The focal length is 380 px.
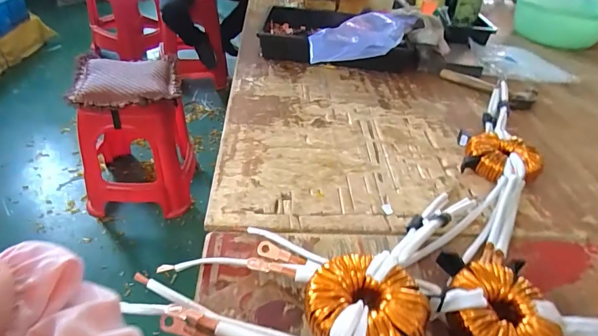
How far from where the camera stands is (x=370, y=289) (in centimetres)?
37.9

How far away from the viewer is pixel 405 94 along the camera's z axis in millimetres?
864

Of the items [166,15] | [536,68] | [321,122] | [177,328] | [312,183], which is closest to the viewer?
[177,328]

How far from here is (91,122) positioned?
4.197 ft

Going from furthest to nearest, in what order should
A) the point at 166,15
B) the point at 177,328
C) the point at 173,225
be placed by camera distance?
the point at 166,15 > the point at 173,225 > the point at 177,328

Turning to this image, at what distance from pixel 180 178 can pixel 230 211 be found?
104.1 centimetres

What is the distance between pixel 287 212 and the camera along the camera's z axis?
1.740 feet

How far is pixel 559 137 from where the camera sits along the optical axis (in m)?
0.759

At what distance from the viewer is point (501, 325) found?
0.381m

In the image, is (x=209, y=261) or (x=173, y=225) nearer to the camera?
(x=209, y=261)

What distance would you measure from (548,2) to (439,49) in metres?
0.626

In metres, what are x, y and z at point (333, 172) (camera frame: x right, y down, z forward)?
(0.055, 0.007, 0.611)

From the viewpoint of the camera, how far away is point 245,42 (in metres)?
1.058

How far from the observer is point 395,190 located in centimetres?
59.2

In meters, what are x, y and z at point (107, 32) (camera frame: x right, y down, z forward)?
(-1.250, -0.887, 2.512)

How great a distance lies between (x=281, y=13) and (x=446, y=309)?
3.075 ft

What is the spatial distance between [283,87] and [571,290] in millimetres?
603

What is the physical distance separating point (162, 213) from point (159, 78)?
50.9 cm

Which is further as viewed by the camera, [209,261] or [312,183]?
[312,183]

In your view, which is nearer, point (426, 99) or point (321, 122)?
point (321, 122)

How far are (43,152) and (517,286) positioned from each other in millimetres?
1973

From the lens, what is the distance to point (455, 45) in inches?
42.03

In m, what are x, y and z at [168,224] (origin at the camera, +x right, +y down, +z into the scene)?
(-0.514, 0.223, 1.516)
